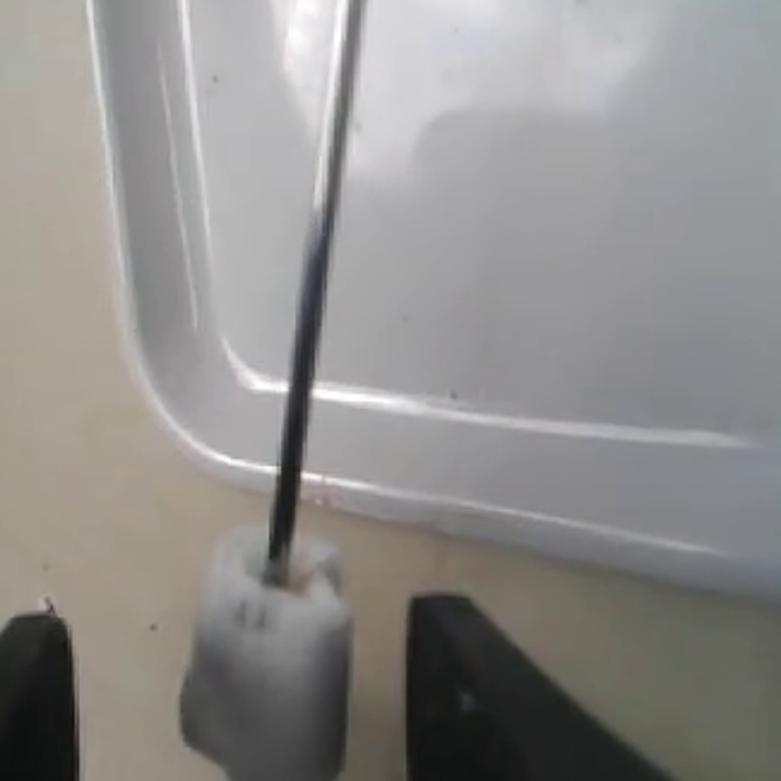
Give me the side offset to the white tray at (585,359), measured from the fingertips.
Right: 5.1 centimetres
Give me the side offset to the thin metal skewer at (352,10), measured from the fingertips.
Right: 2.0 centimetres
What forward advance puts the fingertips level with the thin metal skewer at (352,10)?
Roughly 10.0 centimetres
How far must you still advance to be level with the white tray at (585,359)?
Roughly 6.2 centimetres
